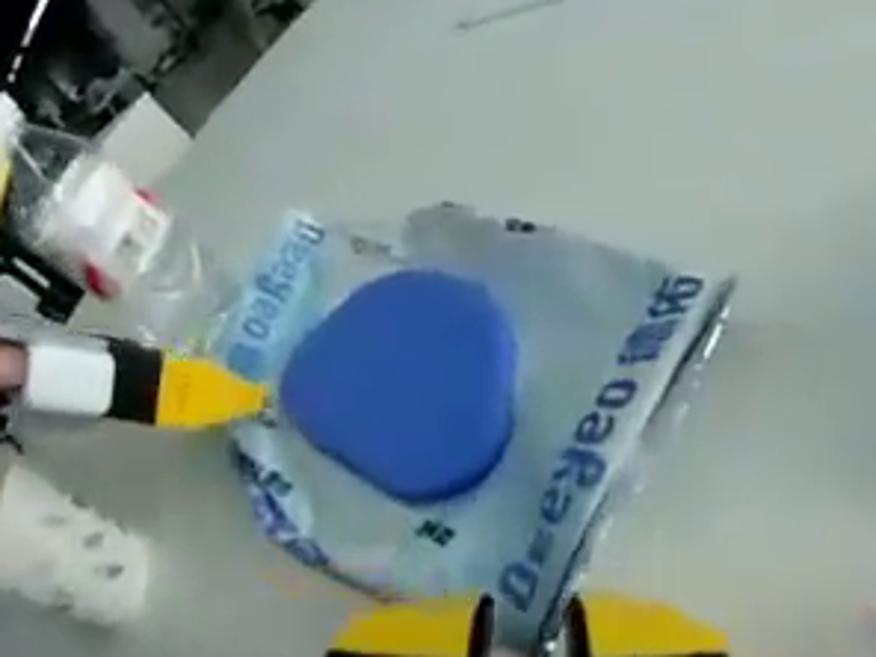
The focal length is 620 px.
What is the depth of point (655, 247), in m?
0.188
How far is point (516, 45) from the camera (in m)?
0.324
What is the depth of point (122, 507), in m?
0.270
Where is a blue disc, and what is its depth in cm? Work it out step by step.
Pixel: (403, 380)
Edges: (352, 472), (477, 285)
Apparent size = √((477 - 352)² + (472 - 285)²) = 225 px
Actual size ≈ 7.1 cm
Depth = focal length · actual size / apparent size = 620 · 7.1 / 225 = 19.6 cm
